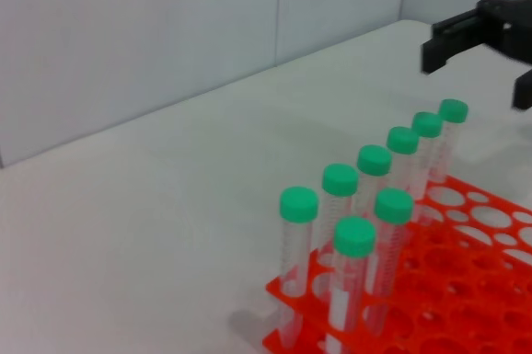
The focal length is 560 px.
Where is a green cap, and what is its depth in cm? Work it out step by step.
Position in the image: (353, 232)
Edge pixels: (334, 237), (375, 237)
Size in the image = 375 - 334 = 41 px
Physical size ~ 2.0 cm
Depth = focal length * physical size / size in the image = 560 * 2.0 / 41 = 27.3 cm
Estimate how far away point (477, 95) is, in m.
0.77
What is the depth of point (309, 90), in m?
0.73
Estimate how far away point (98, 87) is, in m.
0.57
